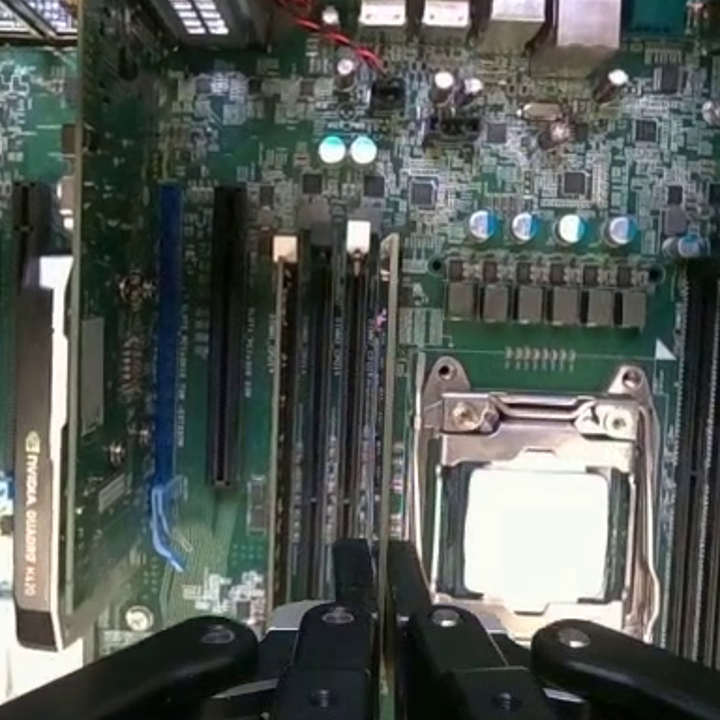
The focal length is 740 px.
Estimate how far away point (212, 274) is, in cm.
22.5
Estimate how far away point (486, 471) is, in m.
0.222
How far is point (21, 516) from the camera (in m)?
0.162
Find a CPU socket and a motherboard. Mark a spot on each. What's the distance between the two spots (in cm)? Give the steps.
CPU socket: at (535, 486), depth ≈ 22.2 cm
Motherboard: at (222, 314), depth ≈ 22.6 cm
Offset across the image ≈ 10.8 cm
Depth offset = 22.6 - 22.2 = 0.4 cm
Distance = √(offset across the image² + depth offset²) = √(10.8² + 0.4²) = 10.8 cm
